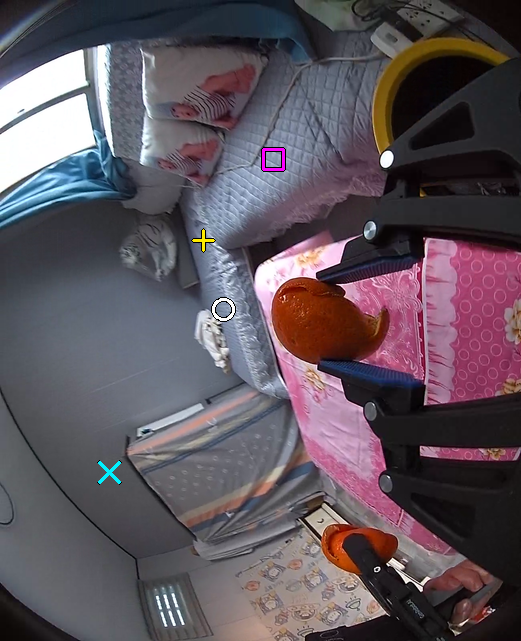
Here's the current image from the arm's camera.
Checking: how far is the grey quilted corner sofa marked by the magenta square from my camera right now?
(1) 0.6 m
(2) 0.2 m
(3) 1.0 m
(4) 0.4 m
(1)
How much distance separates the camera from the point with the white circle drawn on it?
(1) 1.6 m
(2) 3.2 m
(1)
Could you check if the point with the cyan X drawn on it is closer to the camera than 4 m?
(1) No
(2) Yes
(2)
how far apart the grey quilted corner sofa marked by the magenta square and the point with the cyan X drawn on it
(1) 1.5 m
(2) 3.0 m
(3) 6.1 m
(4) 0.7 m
(2)
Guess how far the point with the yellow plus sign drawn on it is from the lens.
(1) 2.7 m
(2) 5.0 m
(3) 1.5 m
(3)
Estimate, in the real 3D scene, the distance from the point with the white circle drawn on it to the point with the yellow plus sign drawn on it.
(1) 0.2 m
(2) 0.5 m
(2)
